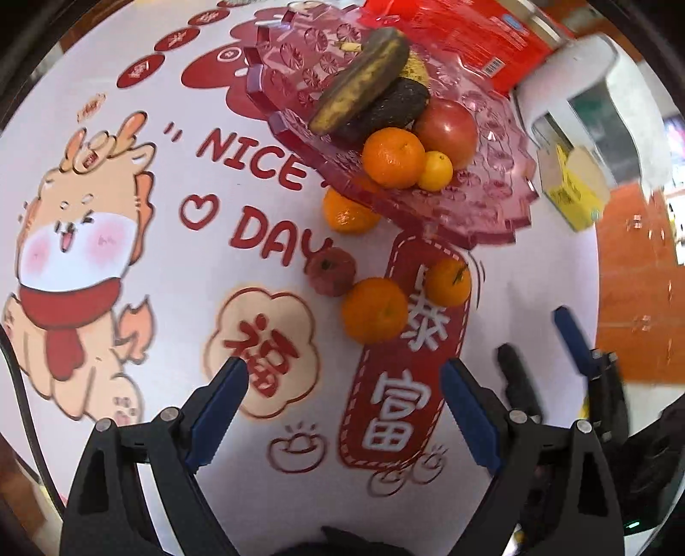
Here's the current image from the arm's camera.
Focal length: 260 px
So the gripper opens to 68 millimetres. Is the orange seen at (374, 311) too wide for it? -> No.
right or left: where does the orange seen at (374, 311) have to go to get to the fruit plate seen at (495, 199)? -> Right.
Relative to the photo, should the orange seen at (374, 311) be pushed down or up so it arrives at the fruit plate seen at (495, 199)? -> Up.
